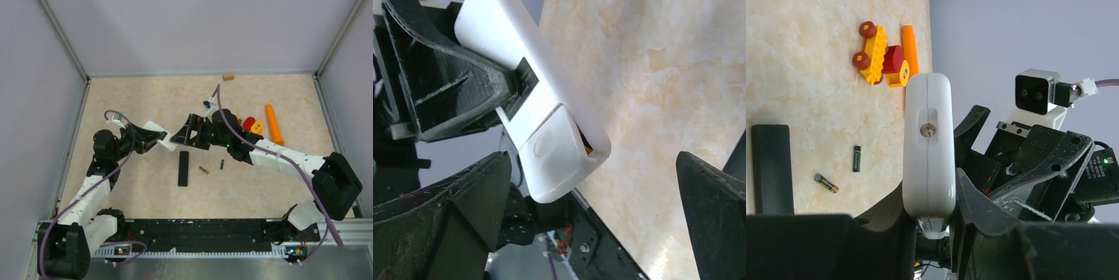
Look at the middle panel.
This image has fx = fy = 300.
Does the remote @ <535, 114> appear on the left or right relative to the tool tip?
[1] right
[2] left
[2]
how much further does the gripper need to advance to be level with the remote @ <535, 114>
2.1 cm.
